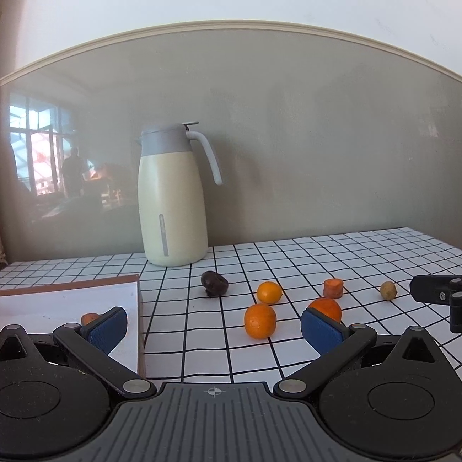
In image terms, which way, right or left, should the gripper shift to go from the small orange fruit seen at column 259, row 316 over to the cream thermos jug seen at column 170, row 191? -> left
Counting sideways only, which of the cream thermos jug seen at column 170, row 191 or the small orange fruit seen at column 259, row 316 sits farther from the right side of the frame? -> the cream thermos jug
